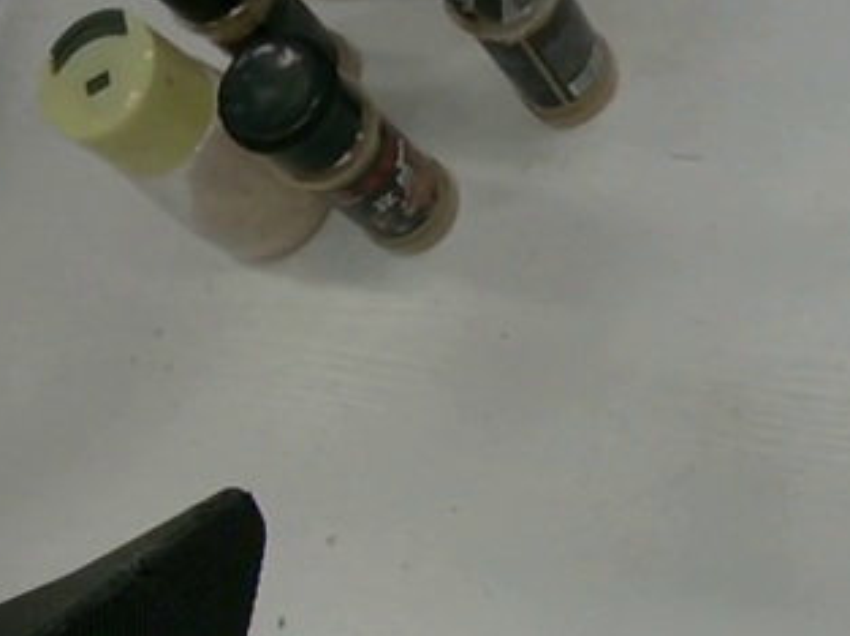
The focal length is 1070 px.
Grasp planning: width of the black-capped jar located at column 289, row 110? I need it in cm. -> 3.5 cm
